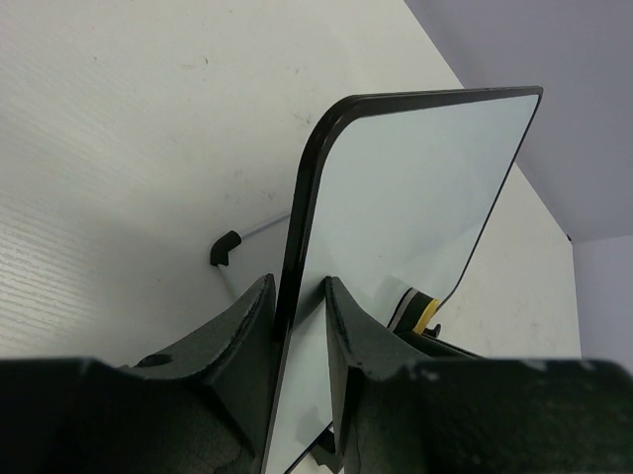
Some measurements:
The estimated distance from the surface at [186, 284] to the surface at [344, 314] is 15 centimetres.
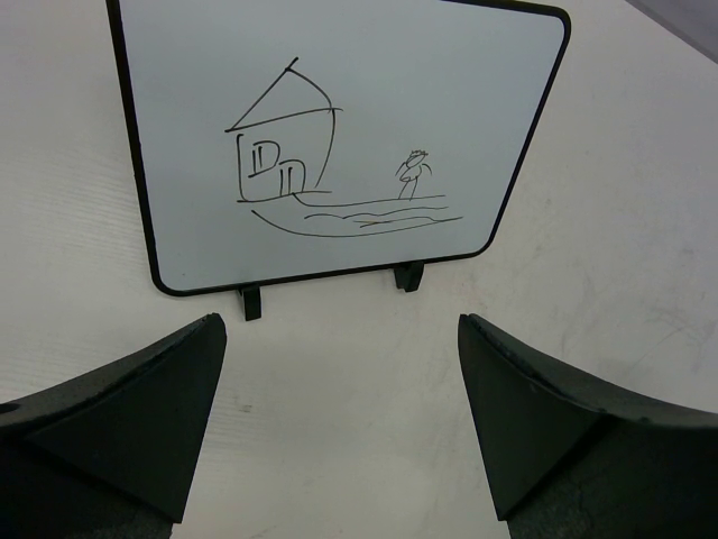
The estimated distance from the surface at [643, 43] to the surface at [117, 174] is 64 centimetres.
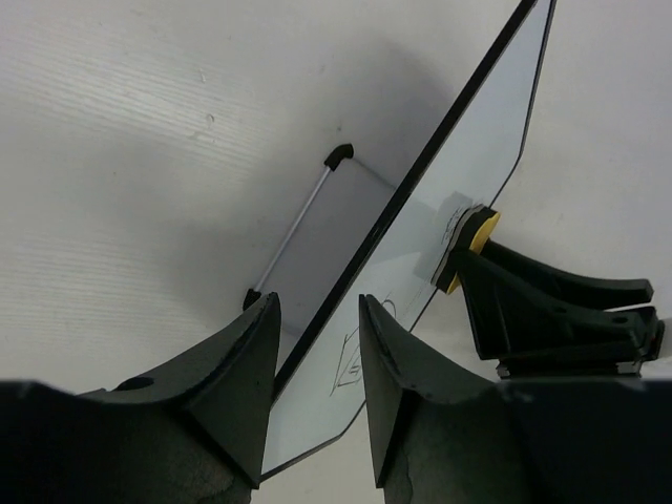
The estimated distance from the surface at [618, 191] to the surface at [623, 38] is 16 centimetres.
